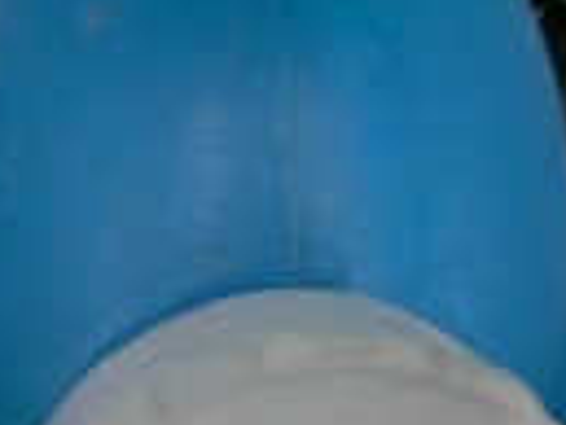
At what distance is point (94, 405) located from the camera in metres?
0.06

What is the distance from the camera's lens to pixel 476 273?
3.05 inches

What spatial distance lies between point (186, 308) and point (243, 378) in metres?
0.01

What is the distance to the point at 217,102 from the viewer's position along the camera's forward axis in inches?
2.82

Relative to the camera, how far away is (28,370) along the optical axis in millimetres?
70

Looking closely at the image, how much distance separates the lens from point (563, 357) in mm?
82

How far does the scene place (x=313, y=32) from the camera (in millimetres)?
75

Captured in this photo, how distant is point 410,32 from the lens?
7.8 centimetres

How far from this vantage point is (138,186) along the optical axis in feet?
0.23

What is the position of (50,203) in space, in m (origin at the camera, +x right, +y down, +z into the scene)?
(-0.018, -0.001, 0.071)

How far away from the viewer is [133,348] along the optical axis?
66 millimetres

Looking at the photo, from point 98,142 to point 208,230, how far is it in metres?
0.01

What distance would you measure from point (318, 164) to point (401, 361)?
0.68 inches

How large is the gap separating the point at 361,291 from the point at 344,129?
0.01 metres

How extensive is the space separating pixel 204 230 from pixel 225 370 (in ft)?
0.05

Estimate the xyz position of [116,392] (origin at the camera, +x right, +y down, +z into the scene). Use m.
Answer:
(-0.011, 0.012, 0.061)

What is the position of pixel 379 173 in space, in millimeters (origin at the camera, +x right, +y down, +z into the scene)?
(7, -3, 74)
